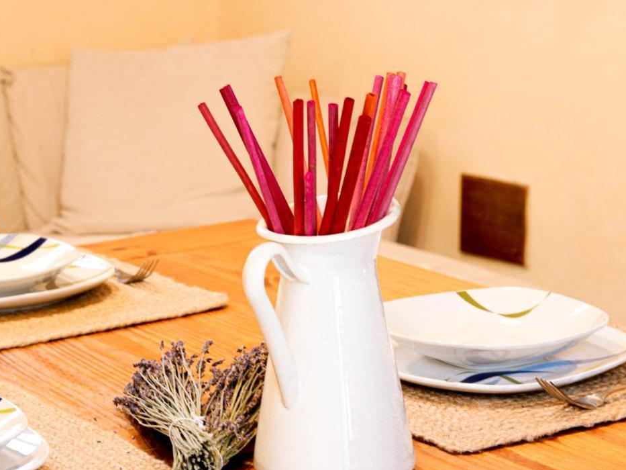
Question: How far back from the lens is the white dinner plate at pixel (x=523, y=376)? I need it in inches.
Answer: approx. 62.6 inches

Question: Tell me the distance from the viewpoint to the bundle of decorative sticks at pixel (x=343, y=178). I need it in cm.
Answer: approx. 135.5 centimetres

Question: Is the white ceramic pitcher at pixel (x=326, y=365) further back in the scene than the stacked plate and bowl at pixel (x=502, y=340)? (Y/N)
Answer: N

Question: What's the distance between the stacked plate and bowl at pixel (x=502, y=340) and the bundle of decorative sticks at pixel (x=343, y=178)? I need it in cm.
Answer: approx. 41.7 centimetres

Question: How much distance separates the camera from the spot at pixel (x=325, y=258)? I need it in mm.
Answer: approx. 1344 millimetres

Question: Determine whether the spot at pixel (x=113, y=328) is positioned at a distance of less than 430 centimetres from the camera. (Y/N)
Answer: Y

